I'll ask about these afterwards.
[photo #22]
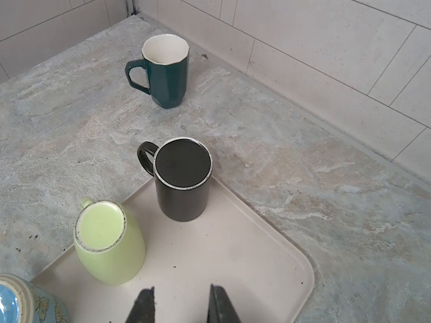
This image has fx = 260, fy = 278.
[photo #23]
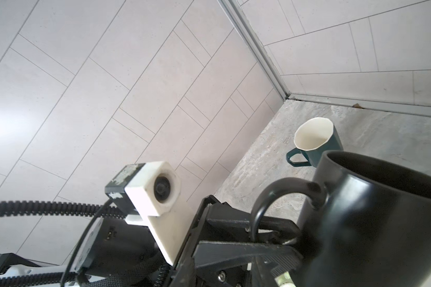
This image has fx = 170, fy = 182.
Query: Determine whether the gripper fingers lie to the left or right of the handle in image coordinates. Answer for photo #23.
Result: left
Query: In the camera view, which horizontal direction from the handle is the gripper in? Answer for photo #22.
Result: right
